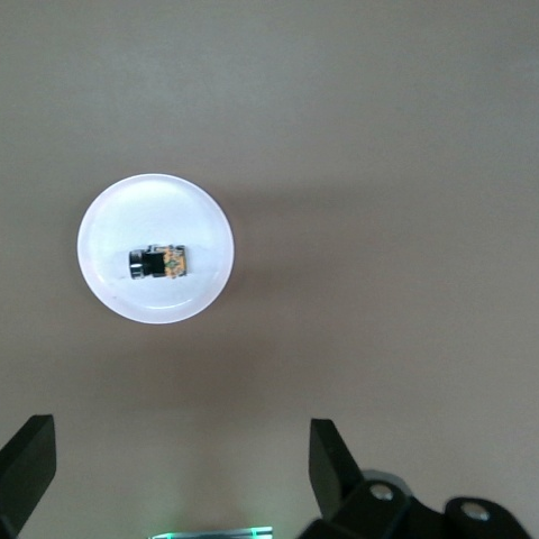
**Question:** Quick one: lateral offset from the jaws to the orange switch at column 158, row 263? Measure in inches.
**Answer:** left by 2.0 in

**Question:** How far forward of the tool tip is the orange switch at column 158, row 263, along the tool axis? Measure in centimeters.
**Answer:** ~35.2 cm

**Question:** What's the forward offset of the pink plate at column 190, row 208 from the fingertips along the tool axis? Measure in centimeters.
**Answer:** ~36.5 cm

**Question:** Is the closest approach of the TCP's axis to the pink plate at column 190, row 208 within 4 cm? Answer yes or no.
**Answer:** no

